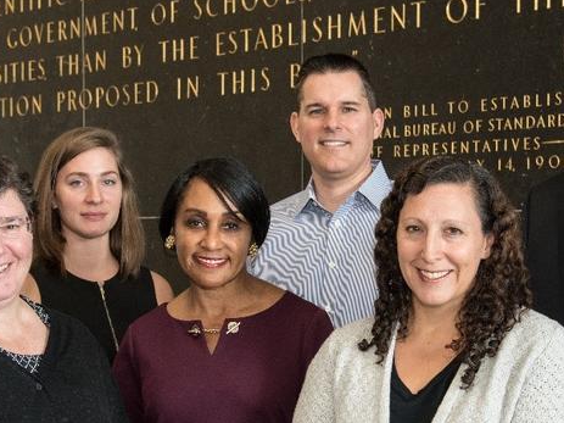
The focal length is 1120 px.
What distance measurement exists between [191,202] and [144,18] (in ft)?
9.08

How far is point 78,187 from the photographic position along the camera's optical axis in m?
3.14

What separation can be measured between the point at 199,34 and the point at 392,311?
2.92 meters

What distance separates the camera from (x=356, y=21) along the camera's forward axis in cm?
433

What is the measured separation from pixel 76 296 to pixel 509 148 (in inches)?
63.3

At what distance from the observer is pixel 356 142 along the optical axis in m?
3.14

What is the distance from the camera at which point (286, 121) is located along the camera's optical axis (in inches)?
181

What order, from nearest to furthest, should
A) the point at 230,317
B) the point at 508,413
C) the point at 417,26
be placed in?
the point at 508,413 → the point at 230,317 → the point at 417,26

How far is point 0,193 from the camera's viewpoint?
2.14 metres

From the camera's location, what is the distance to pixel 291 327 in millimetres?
2494

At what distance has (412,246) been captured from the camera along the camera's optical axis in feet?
7.00

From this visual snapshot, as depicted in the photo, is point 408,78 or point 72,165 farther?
point 408,78

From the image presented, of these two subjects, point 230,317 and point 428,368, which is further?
point 230,317

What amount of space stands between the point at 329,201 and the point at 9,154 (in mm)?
2935

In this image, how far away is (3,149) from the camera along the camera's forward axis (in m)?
5.74

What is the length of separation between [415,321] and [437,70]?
6.65ft

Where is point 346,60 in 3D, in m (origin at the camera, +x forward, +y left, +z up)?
(3.19, -0.18, 0.43)

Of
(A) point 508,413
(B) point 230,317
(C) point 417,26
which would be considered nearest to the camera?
(A) point 508,413

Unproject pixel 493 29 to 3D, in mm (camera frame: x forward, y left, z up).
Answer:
(3920, -733, 626)

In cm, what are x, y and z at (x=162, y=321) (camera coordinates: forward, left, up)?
(257, 27, -25)

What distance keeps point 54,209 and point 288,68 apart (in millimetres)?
1674

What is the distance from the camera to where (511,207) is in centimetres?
216

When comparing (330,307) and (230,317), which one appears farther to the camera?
(330,307)
